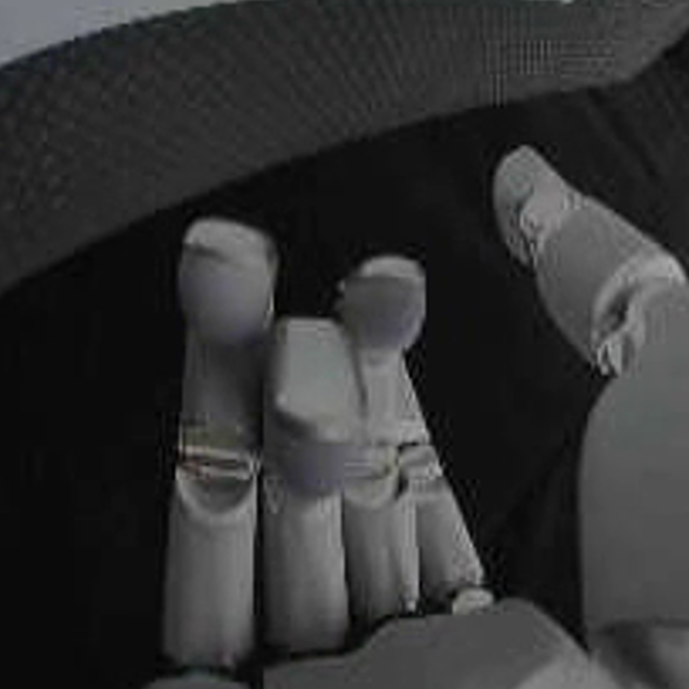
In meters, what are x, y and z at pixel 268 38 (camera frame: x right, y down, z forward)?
(-0.041, -0.111, 0.197)

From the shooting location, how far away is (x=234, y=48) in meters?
0.191

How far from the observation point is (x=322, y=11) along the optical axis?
0.198 metres

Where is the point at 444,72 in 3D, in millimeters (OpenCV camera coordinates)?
(66, -163, 312)

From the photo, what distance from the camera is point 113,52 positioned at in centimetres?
15.6

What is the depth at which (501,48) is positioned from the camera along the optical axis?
31.9cm

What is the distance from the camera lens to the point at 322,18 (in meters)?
0.202

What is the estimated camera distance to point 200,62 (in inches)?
7.37

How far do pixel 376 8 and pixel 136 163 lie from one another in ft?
0.443

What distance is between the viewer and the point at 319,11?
7.77 inches

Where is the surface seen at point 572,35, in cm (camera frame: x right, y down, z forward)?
(20.2, -24.3, 35.7)

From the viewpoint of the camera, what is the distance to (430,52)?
0.277 metres

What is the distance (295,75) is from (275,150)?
0.056 m

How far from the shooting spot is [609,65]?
0.489 metres

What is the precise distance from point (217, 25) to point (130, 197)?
0.095 m
